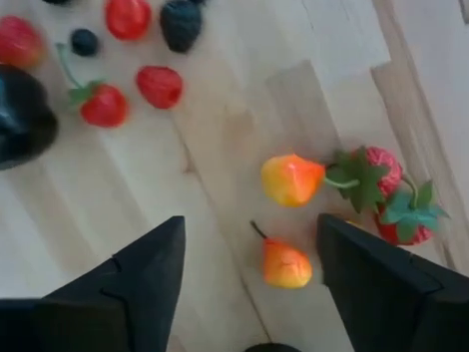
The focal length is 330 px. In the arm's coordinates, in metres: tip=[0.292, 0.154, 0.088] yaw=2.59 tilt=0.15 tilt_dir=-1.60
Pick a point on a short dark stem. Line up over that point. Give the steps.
Short dark stem: at (252, 222)
Going straight down, the gripper lands at: (257, 172)
Gap right in the picture ≈ -0.002 m
Gap up in the picture ≈ -0.034 m
Picture right, in the arm's axes = (cos(yaw), sin(yaw)) = (cos(2.59), sin(2.59)) = (-0.852, 0.524)
Picture up, in the arm's axes = (-sin(yaw), cos(yaw)) = (-0.524, -0.852)
Move = gap right × picture right + gap up × picture up = -0.002 × (-0.852, 0.524) + (-0.034) × (-0.524, -0.852) = (0.020, 0.028) m
Goal = tip + move = (0.292, 0.154) + (0.020, 0.028) = (0.312, 0.182) m
Length of the move = √(0.020² + 0.028²) = 0.034 m
Lined up before moving (within 0.02 m)? 0.034 ≥ 0.02, so no
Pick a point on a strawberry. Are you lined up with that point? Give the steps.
Strawberry: at (160, 81)
Going straight down, the gripper lands at: (257, 172)
Gap right in the picture ≈ -0.053 m
Gap up in the picture ≈ 0.054 m
Picture right, in the arm's axes = (cos(yaw), sin(yaw)) = (cos(2.59), sin(2.59)) = (-0.852, 0.524)
Picture up, in the arm's axes = (-sin(yaw), cos(yaw)) = (-0.524, -0.852)
Move = gap right × picture right + gap up × picture up = -0.053 × (-0.852, 0.524) + 0.054 × (-0.524, -0.852) = (0.017, -0.074) m
Goal = tip + move = (0.292, 0.154) + (0.017, -0.074) = (0.309, 0.080) m
Length of the move = √(0.017² + (-0.074)²) = 0.076 m
Lined up (within 0.02 m)? 0.076 ≥ 0.02, so no
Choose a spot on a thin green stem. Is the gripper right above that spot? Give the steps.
Thin green stem: at (62, 51)
Going straight down, the gripper lands at: (257, 172)
Gap right in the picture ≈ -0.115 m
Gap up in the picture ≈ 0.072 m
Picture right, in the arm's axes = (cos(yaw), sin(yaw)) = (cos(2.59), sin(2.59)) = (-0.852, 0.524)
Picture up, in the arm's axes = (-sin(yaw), cos(yaw)) = (-0.524, -0.852)
Move = gap right × picture right + gap up × picture up = -0.115 × (-0.852, 0.524) + 0.072 × (-0.524, -0.852) = (0.060, -0.122) m
Goal = tip + move = (0.292, 0.154) + (0.060, -0.122) = (0.352, 0.032) m
Length of the move = √(0.060² + (-0.122)²) = 0.136 m
Lined up (within 0.02 m)? 0.136 ≥ 0.02, so no
